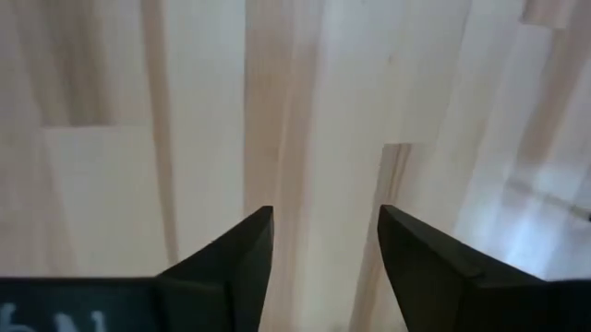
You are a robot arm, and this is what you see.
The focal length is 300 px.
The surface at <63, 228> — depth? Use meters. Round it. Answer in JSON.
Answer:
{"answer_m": 0.15}
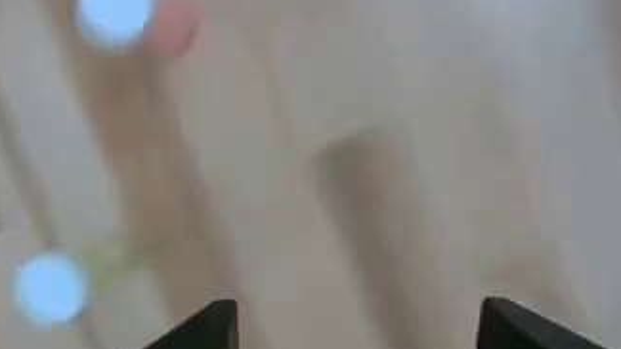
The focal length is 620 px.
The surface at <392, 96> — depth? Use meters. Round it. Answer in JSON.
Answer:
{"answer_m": 0.26}
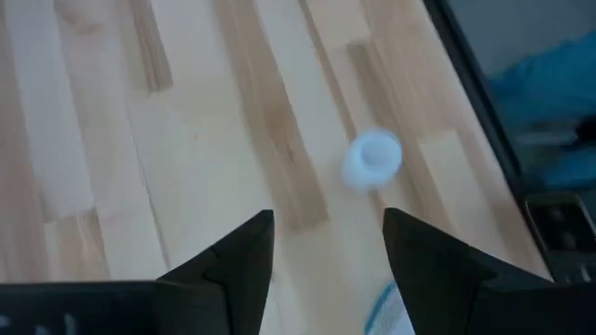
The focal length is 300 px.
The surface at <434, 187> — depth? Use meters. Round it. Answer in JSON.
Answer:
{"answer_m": 0.23}
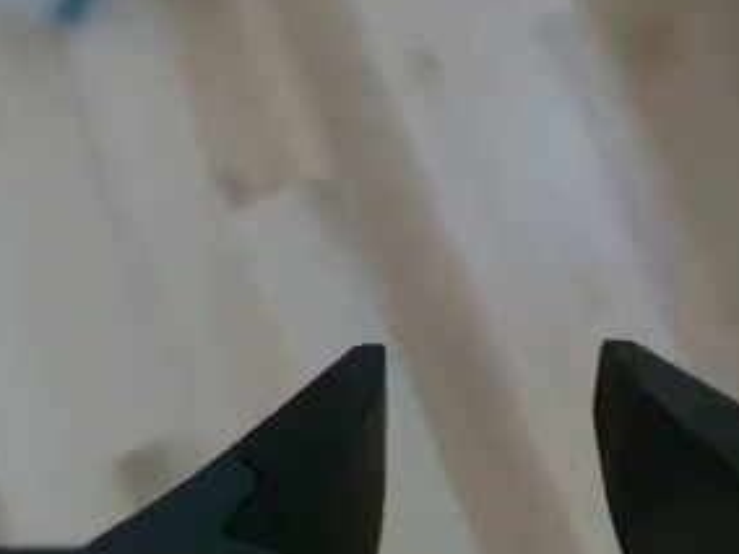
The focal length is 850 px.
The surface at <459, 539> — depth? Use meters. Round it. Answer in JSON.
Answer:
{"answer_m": 0.35}
